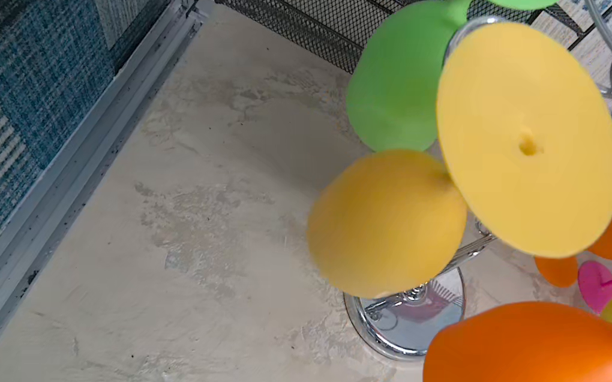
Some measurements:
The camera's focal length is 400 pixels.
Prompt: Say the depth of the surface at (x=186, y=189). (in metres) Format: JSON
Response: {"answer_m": 0.457}

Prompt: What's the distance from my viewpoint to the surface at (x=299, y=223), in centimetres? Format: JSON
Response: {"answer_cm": 46.2}

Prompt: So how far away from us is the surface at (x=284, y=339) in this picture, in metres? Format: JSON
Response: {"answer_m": 0.404}

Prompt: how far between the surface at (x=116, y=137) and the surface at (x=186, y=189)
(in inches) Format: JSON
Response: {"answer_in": 3.9}

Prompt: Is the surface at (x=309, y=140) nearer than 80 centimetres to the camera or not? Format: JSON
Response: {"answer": true}

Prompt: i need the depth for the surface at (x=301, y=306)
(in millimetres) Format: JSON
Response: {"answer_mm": 422}

